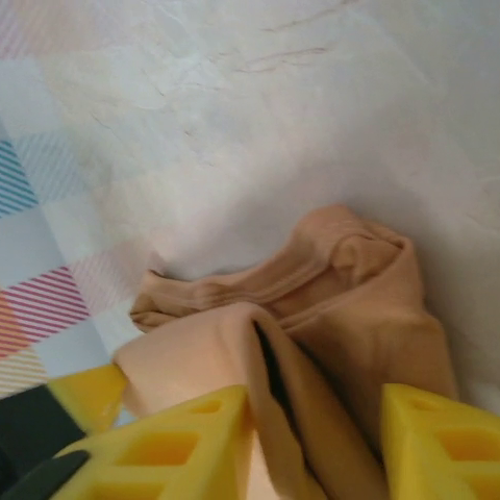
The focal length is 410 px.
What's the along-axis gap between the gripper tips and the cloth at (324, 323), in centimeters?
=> Around 1.4 centimeters forward.
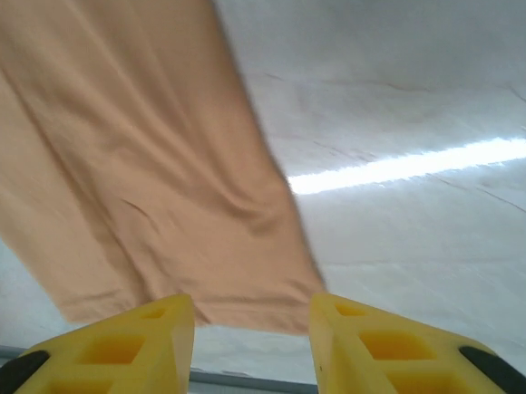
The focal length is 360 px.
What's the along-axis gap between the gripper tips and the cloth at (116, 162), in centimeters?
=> Around 9.9 centimeters forward.
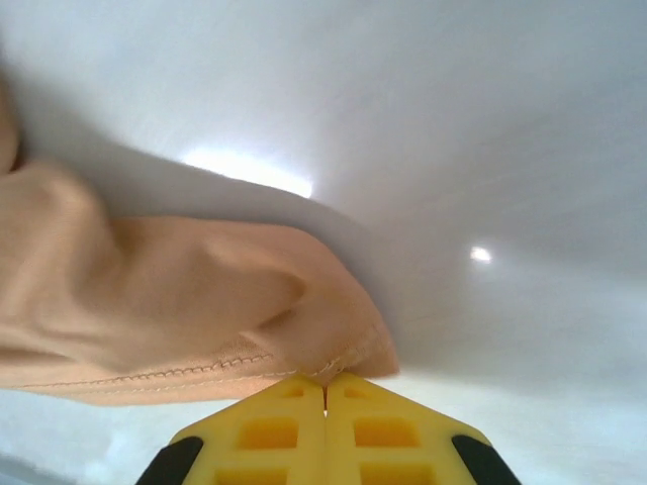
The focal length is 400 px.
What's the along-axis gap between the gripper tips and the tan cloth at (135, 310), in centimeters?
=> Around 0.6 centimeters forward.
